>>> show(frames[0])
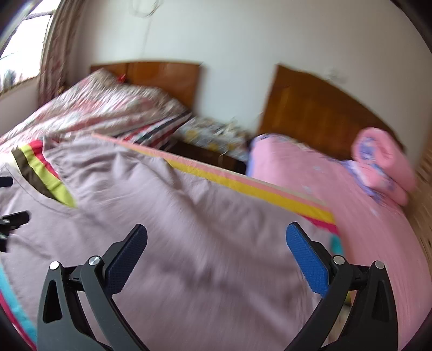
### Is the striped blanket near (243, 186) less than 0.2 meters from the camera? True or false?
false

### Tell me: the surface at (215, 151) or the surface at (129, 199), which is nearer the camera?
surface at (129, 199)

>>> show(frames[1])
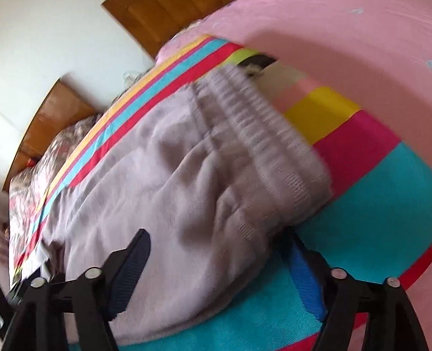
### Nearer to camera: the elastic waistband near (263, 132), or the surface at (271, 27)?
elastic waistband near (263, 132)

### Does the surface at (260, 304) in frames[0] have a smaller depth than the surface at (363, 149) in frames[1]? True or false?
false

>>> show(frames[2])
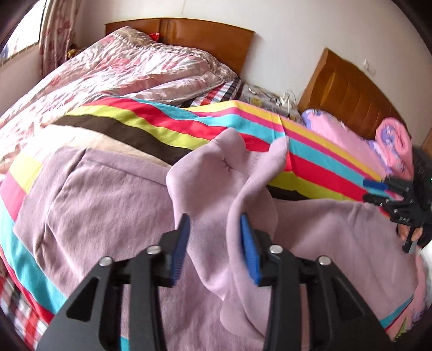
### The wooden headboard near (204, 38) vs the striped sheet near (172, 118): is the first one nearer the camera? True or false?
false

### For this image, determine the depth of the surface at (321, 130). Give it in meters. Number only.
0.967

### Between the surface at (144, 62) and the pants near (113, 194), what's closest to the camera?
pants near (113, 194)

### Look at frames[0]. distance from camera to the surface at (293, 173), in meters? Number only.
0.781

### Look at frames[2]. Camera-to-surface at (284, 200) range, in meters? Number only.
0.204

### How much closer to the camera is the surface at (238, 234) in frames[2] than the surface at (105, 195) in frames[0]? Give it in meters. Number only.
0.158

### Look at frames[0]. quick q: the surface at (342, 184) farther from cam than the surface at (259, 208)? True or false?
true

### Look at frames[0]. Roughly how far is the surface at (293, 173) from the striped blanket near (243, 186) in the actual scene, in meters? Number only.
0.492

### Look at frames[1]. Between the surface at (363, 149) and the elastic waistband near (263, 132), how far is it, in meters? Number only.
0.075

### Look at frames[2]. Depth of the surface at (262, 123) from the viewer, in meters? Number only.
0.365

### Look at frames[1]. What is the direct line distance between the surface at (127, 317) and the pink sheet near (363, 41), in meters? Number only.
0.587

